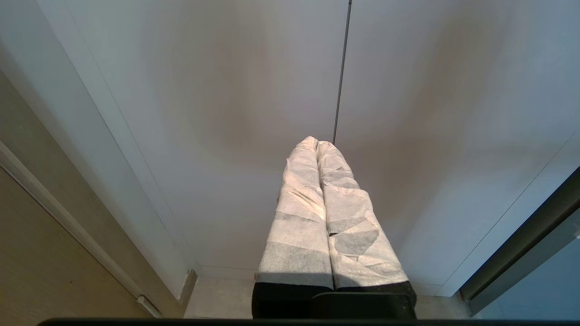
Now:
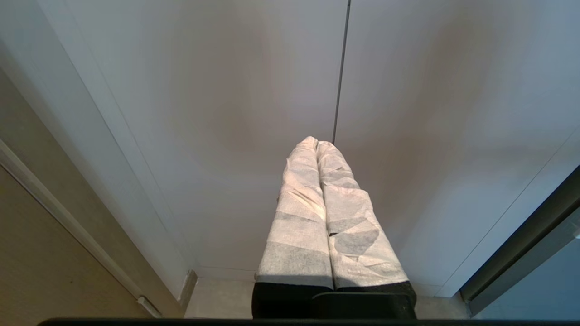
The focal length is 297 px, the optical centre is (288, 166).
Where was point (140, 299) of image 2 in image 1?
[140, 298]
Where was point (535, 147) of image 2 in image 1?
[536, 148]
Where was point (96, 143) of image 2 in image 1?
[95, 143]
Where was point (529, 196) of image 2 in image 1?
[529, 196]
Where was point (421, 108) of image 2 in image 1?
[421, 109]
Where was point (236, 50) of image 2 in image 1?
[236, 50]
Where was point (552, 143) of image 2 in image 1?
[552, 144]
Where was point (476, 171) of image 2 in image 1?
[477, 172]
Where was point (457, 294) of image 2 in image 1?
[457, 293]
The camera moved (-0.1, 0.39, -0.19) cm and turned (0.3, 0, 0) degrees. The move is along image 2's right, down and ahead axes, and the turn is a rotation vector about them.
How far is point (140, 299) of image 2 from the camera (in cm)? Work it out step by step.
In image 1: (140, 298)
Lens distortion: small
Without the rotation = (140, 298) rotated by (-0.3, 0, 0) degrees = (140, 300)
Parallax in y = 300 - 299 = 1 px, too small to triangulate
Depth by eye ≈ 93.5 cm
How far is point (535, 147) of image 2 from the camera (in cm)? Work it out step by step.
In image 1: (536, 148)
Lens distortion: small
Without the rotation = (536, 148) rotated by (-0.3, 0, 0) degrees = (536, 150)
Parallax in y = 150 - 147 = 3 px, too small to triangulate
Depth by eye ≈ 58.5 cm
